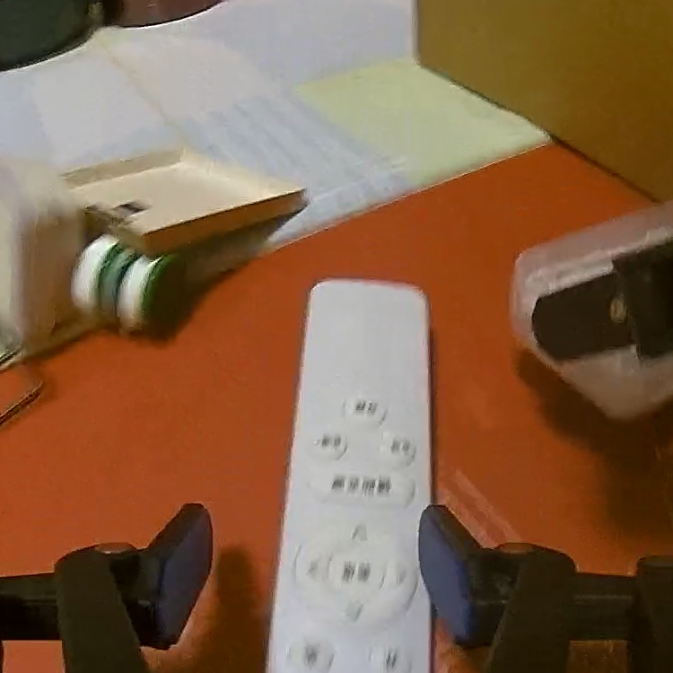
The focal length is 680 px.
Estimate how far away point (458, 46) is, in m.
0.355
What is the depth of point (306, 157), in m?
0.325
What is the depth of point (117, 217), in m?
0.248
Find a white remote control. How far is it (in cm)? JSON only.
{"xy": [352, 606], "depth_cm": 14.6}
